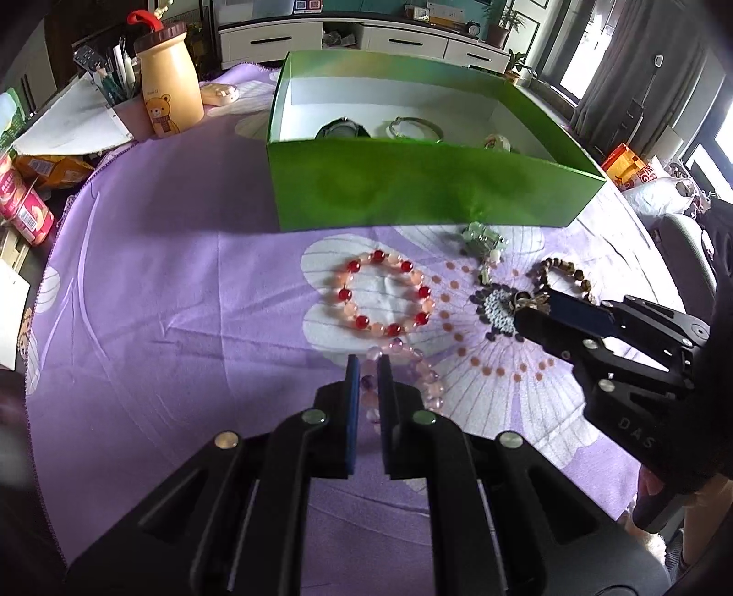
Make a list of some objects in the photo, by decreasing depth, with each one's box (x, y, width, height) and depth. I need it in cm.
black watch: [315, 117, 55, 22]; 21.4 cm
green box: [267, 50, 338, 181]; 15.0 cm
pink bead bracelet: [360, 338, 85, 93]; 14.6 cm

